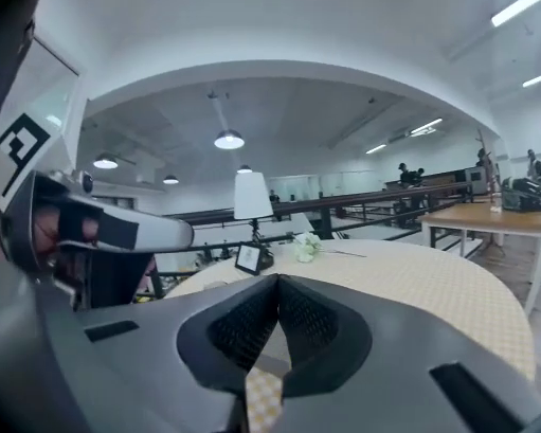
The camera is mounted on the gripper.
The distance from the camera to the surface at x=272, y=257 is 652 millimetres.
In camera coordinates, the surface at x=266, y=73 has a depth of 1044 millimetres.
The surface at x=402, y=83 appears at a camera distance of 1008 millimetres.
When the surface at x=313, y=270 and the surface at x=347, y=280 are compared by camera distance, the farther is the surface at x=313, y=270.
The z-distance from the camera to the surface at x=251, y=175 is 581 millimetres.
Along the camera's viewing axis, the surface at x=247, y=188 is 582 millimetres out.
